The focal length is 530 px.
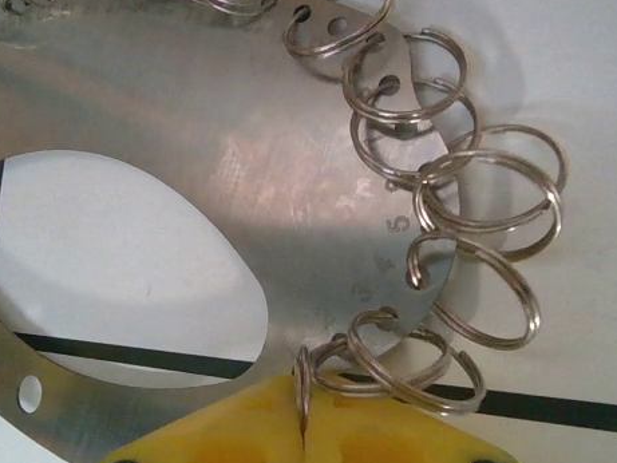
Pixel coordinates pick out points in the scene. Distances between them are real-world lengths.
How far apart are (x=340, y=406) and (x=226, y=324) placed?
3.8 centimetres

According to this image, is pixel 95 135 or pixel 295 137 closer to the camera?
pixel 295 137

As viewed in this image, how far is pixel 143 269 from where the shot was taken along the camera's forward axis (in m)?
0.123

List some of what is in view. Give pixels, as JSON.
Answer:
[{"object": "keyring", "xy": [224, 2]}]

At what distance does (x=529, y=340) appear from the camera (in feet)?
0.280

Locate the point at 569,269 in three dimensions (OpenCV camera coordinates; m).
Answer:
(0.041, 0.006, 0.085)

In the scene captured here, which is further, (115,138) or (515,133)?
(115,138)

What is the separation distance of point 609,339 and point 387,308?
3.4 centimetres

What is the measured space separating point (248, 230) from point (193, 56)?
0.146 ft

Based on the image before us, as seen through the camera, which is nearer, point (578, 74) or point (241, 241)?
point (578, 74)

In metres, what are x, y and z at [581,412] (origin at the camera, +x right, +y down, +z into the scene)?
(0.041, 0.027, 0.082)

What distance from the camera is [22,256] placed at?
14.2 centimetres

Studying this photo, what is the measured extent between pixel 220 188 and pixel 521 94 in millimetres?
62

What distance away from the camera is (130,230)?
0.414ft

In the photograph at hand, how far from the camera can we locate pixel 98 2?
0.136 m

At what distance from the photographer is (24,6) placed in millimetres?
149

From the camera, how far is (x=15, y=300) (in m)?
0.141

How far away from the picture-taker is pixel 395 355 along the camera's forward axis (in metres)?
0.095
